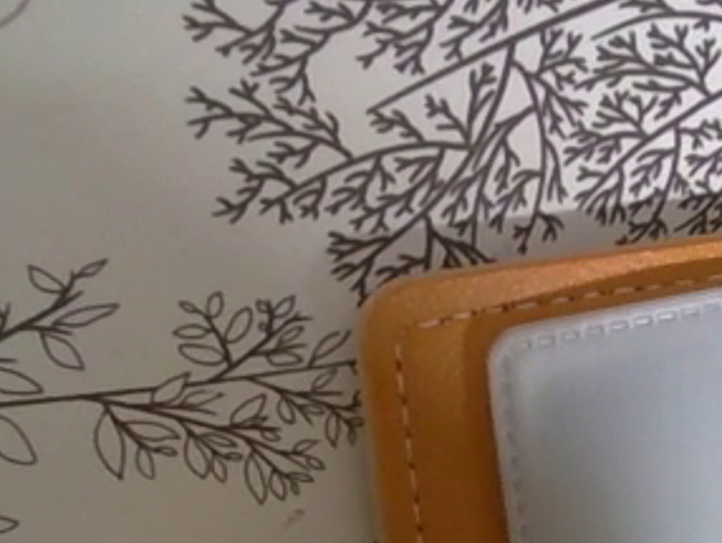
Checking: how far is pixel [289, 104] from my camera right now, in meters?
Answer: Approx. 0.084 meters.
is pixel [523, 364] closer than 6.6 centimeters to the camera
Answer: No.
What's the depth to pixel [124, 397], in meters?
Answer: Approx. 0.083 meters.
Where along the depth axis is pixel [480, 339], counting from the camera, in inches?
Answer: Approx. 3.4 inches.
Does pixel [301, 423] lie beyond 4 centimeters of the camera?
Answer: Yes.
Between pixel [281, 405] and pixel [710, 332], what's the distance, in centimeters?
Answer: Approx. 4.0 centimeters.
